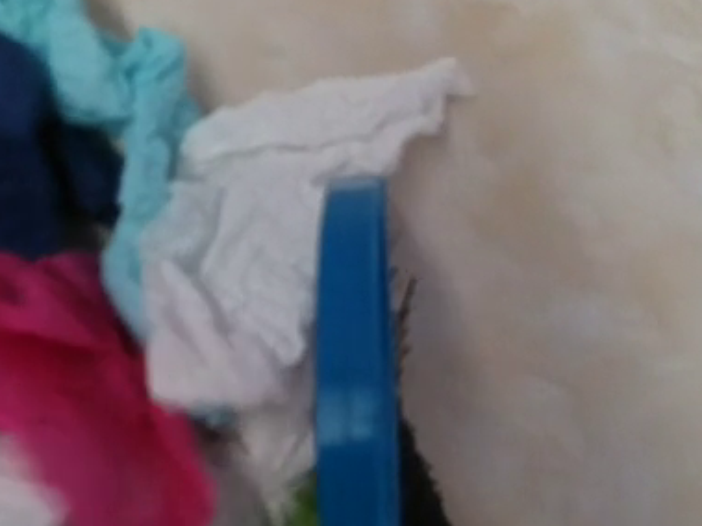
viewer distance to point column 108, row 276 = 15 cm
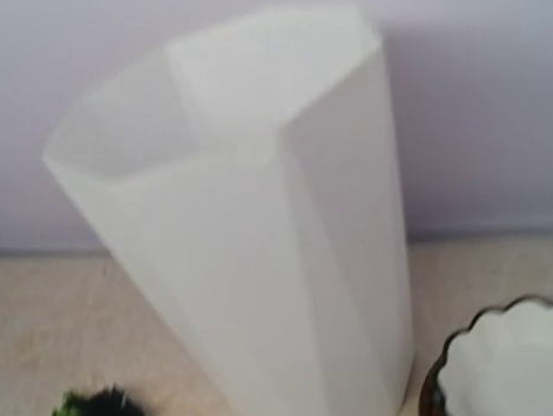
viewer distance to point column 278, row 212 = 30 cm
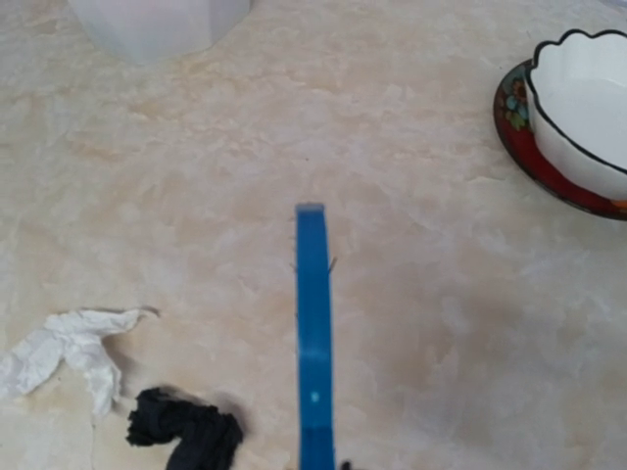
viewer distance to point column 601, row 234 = 30 cm
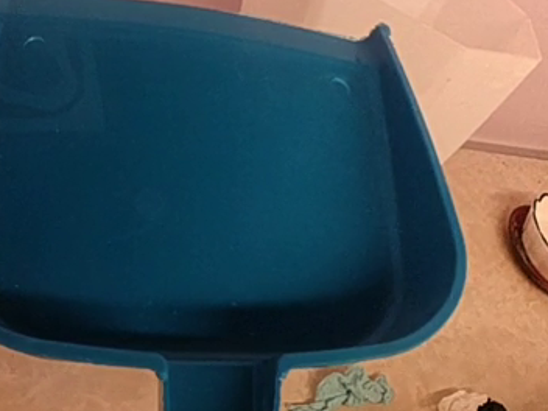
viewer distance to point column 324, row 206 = 14 cm
